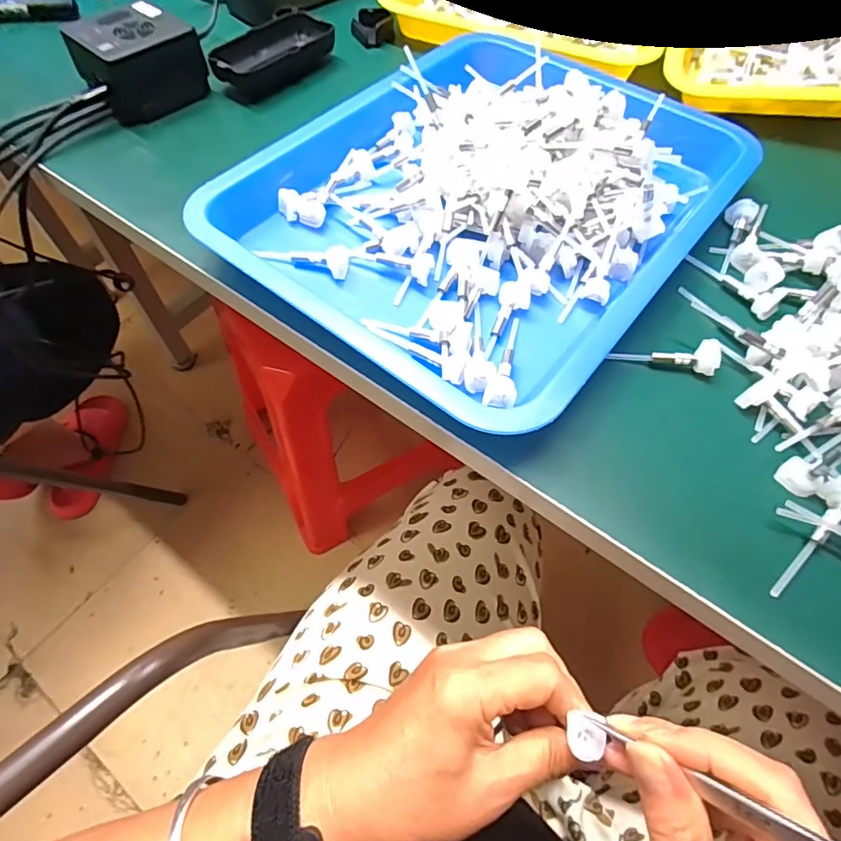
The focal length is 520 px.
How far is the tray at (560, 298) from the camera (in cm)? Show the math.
Edges: (200, 185), (547, 426)
Actual span ≈ 27.9 cm
Span in pixels = √((547 − 200)² + (426 − 185)²) = 422 px
Distance = focal length × actual span ÷ span in pixels = 520 × 27.9 ÷ 422 = 34.4 cm
